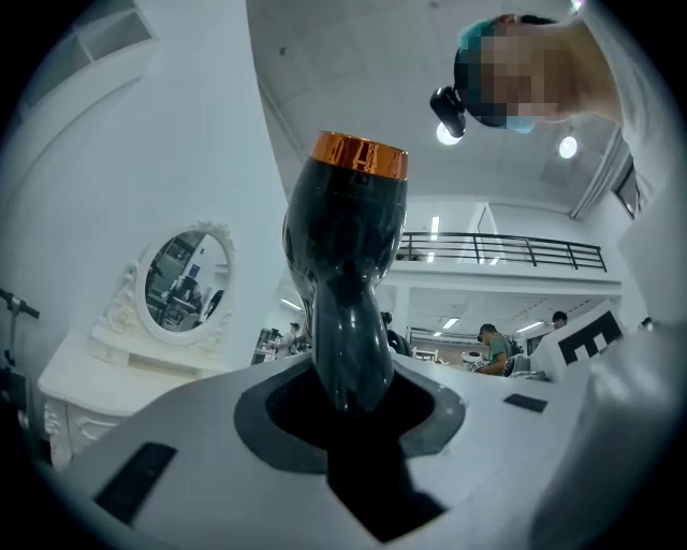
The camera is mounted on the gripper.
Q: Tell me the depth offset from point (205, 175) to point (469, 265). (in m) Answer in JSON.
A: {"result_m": 1.73}
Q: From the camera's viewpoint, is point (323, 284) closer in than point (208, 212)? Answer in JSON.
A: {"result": true}
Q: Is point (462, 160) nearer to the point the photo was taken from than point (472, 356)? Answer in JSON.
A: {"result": false}
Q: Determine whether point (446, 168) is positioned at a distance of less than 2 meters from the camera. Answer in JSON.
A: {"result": false}
